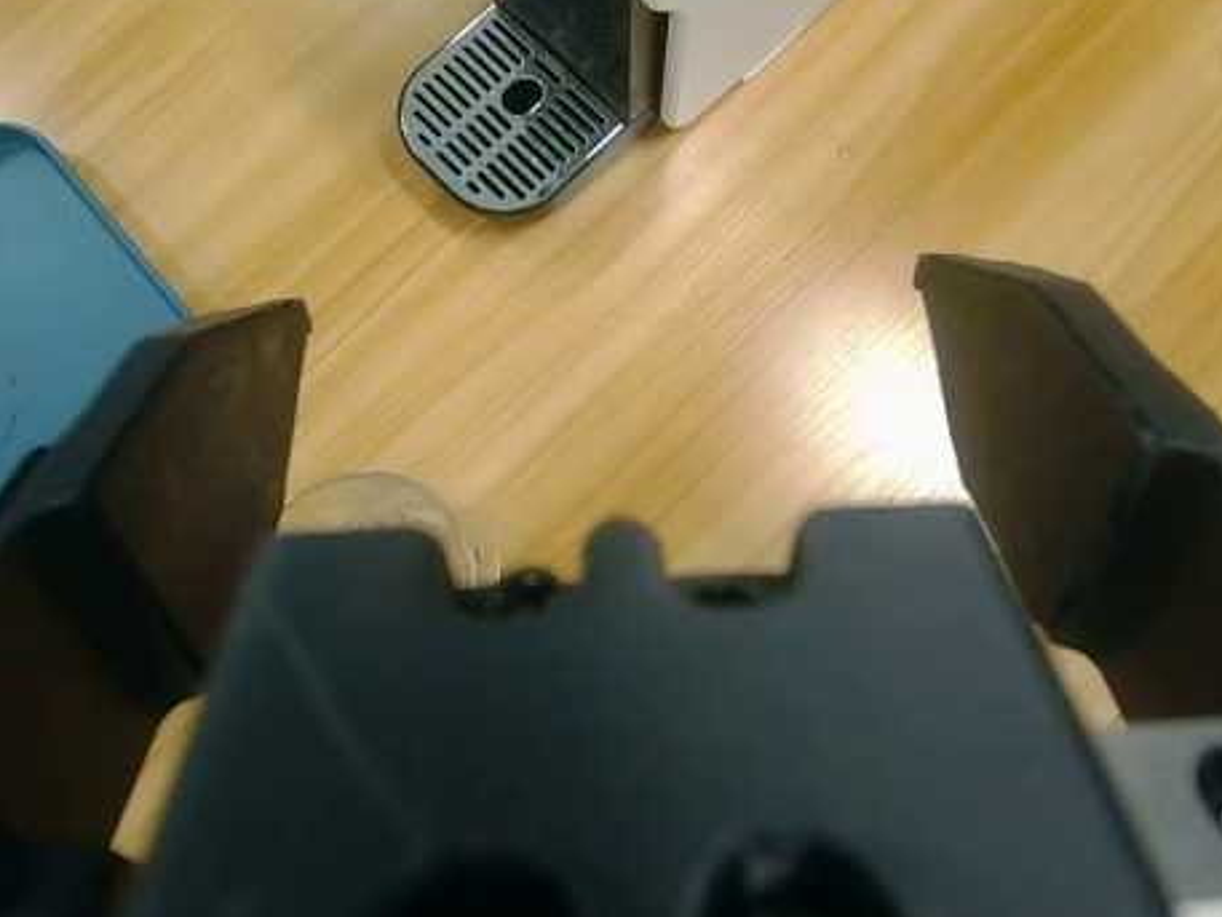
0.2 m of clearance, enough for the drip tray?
yes
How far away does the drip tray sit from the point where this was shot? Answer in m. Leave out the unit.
0.341
